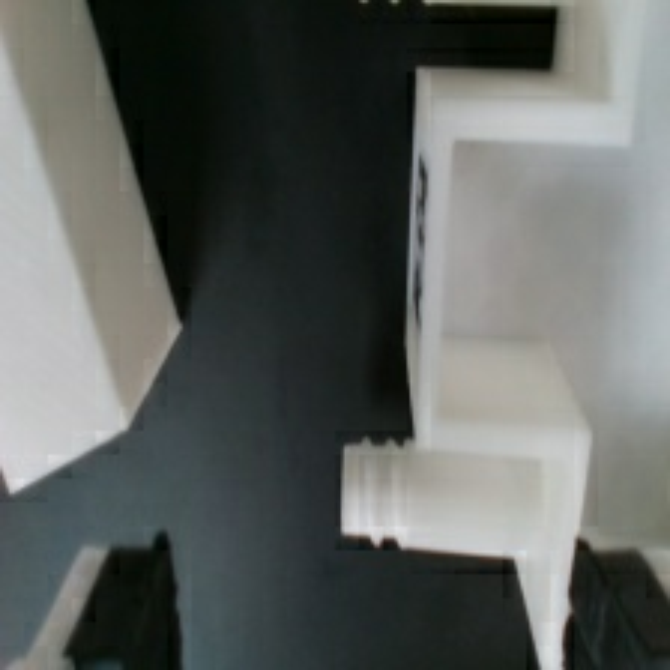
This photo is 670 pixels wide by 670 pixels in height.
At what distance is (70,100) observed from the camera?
100mm

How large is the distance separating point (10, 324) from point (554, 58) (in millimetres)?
121

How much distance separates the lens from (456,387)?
107 millimetres

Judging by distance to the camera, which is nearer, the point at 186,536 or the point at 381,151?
the point at 381,151

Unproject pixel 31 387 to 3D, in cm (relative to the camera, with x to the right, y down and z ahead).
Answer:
(-6.4, 0.7, 9.8)

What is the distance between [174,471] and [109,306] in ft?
0.15

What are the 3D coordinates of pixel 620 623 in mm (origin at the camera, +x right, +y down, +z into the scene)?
(42, 25, 71)

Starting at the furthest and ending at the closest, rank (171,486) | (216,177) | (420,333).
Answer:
(171,486)
(216,177)
(420,333)

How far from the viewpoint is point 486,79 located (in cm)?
10.1

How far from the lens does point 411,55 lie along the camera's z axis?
110mm

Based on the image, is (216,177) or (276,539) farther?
(276,539)

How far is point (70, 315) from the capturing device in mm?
95

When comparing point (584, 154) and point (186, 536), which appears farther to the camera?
point (186, 536)

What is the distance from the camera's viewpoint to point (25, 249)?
92 mm

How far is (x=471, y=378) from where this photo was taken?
4.32 inches

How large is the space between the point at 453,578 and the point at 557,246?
0.06 metres

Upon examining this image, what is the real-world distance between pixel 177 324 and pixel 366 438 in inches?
2.13

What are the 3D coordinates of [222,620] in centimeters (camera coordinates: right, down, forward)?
(-3.7, 5.1, 14.9)

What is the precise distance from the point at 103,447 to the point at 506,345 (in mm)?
114

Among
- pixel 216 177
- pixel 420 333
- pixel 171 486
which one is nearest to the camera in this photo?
pixel 420 333

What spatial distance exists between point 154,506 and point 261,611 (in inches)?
1.47

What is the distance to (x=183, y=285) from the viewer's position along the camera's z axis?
4.96 inches

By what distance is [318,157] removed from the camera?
0.382 ft
